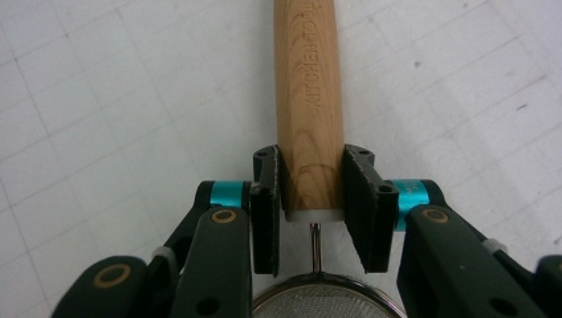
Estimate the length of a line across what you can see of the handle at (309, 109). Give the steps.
Actual span ≈ 2.0 cm
Opposite edges: (278, 111), (341, 109)
Span in the image = √((341 − 278)² + (111 − 109)²) = 63 px
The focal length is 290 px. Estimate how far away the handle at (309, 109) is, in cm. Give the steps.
Distance = focal length × actual span ÷ span in the image = 290 × 2.0 ÷ 63 = 9.2 cm
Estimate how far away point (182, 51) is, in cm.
12.3
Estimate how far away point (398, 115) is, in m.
0.12
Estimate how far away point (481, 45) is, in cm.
12.1
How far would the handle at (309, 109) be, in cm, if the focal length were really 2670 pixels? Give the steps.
Distance = focal length × actual span ÷ span in the image = 2670 × 2.0 ÷ 63 = 84.8 cm
